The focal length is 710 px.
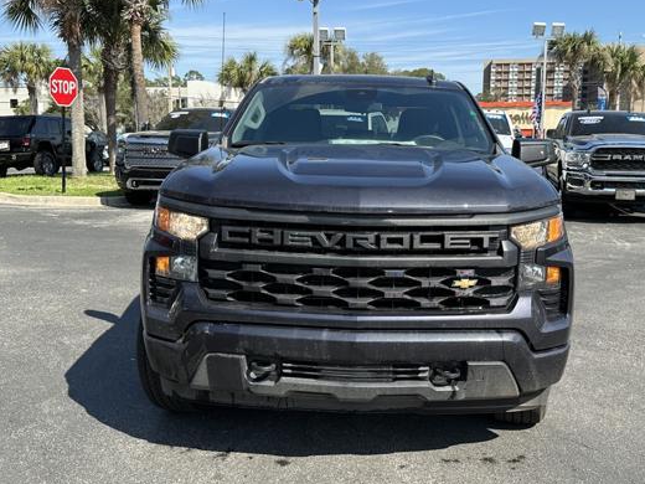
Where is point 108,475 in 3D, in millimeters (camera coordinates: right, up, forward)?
(-974, -1065, 3276)

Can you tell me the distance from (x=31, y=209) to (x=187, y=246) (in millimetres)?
11992

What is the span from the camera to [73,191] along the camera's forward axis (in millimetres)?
15749

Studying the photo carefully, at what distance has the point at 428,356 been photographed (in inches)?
114

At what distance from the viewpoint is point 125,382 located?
4.43 meters

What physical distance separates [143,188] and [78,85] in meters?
5.44

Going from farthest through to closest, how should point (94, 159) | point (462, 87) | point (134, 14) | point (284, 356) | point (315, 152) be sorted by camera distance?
point (94, 159)
point (134, 14)
point (462, 87)
point (315, 152)
point (284, 356)

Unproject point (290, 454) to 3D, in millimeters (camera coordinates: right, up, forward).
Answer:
(-153, -1038, 3478)

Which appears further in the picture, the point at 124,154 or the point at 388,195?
the point at 124,154

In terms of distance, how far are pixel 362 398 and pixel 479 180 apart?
1.07 m

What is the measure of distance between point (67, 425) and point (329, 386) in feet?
5.52

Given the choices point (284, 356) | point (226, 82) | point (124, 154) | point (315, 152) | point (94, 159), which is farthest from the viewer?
point (226, 82)

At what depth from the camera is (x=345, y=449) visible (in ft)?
11.6

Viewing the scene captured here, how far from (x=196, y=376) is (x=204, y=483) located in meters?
0.52

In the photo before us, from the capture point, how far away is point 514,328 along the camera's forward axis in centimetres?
296

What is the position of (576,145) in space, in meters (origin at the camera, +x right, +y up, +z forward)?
(4.44, 1.68, 12.20)

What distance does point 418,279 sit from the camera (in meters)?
2.95

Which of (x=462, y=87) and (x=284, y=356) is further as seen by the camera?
(x=462, y=87)

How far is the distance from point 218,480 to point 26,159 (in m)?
19.1

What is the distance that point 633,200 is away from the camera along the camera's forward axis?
11712 millimetres

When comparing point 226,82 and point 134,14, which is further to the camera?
point 226,82

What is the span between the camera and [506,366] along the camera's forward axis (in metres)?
2.95

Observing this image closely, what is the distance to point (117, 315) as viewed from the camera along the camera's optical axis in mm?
5953
